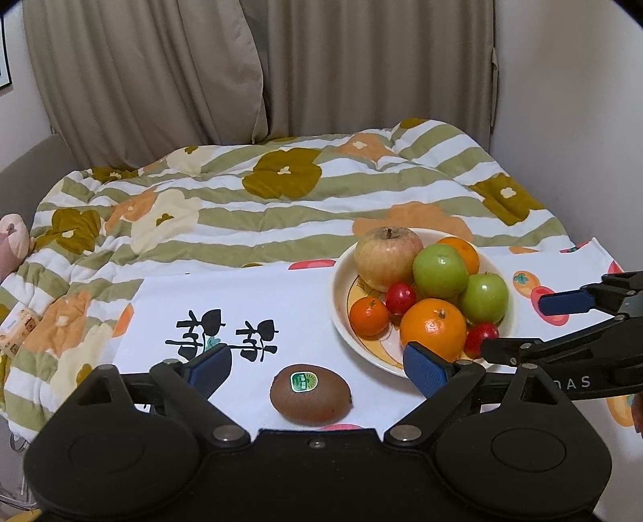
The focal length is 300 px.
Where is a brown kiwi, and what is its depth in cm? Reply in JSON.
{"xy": [309, 395], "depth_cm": 21.6}
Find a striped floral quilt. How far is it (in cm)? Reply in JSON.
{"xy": [257, 200], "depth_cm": 84.4}
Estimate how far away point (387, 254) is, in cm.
27.8
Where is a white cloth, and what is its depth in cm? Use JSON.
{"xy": [249, 297], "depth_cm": 34.3}
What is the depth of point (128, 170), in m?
1.231
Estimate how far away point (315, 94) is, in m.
1.080
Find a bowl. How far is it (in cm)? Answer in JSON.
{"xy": [337, 293], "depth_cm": 30.1}
